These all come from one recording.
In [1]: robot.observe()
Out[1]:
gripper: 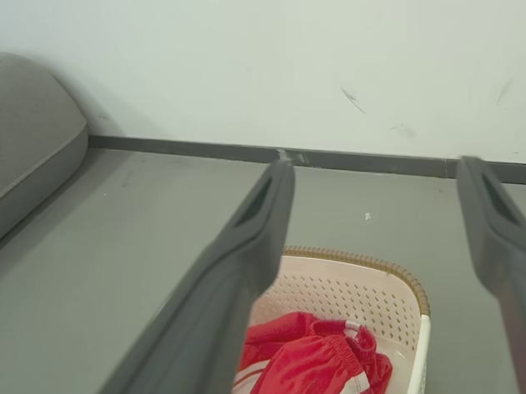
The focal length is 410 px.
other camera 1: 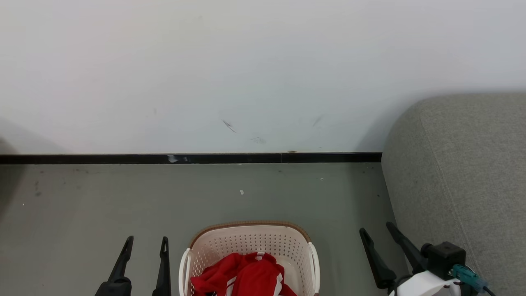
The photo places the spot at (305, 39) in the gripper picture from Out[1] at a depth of 640 mm.
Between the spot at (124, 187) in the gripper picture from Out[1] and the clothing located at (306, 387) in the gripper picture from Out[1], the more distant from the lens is the spot at (124, 187) in the gripper picture from Out[1].
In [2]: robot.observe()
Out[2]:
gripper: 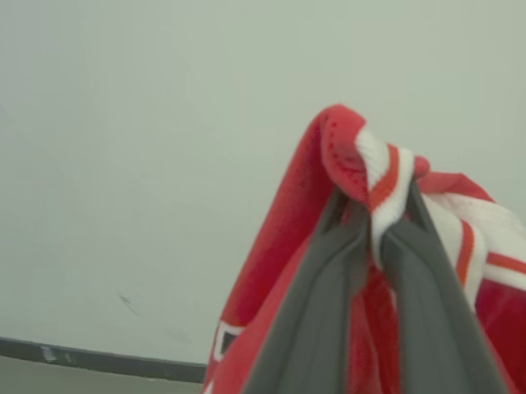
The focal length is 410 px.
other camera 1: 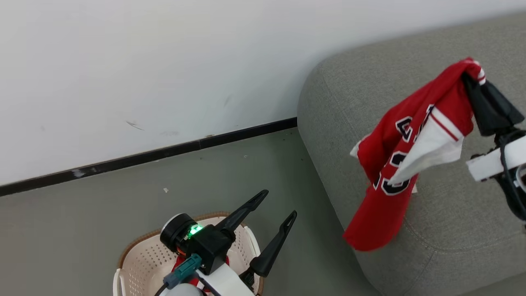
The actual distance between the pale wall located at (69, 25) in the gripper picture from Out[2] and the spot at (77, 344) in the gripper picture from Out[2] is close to 597 mm.
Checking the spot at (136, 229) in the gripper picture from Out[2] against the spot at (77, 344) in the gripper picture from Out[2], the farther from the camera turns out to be the spot at (77, 344) in the gripper picture from Out[2].
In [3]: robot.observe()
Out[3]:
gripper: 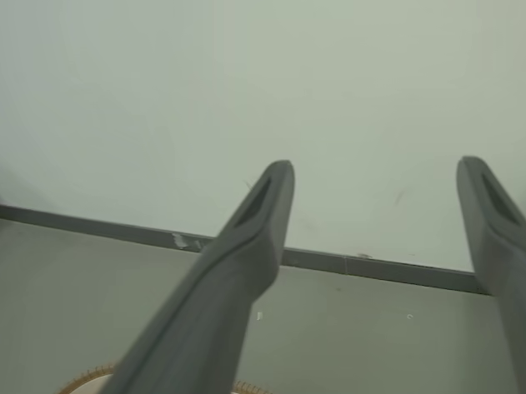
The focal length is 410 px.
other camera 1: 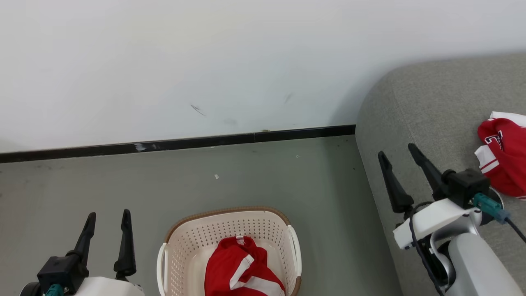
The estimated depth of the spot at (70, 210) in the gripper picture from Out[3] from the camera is 1002 mm.
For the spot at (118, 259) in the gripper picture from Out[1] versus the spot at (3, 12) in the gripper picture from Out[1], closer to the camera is the spot at (118, 259) in the gripper picture from Out[1].
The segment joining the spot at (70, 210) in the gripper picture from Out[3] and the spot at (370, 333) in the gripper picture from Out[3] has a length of 703 mm.
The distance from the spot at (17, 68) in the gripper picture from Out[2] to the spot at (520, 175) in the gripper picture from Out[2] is 705 mm.
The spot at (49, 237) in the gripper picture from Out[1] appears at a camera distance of 1017 mm.
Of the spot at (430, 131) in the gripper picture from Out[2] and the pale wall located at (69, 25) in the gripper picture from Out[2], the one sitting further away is the pale wall located at (69, 25) in the gripper picture from Out[2].
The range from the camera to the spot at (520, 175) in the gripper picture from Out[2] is 455 mm.
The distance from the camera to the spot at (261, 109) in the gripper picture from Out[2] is 540 mm.
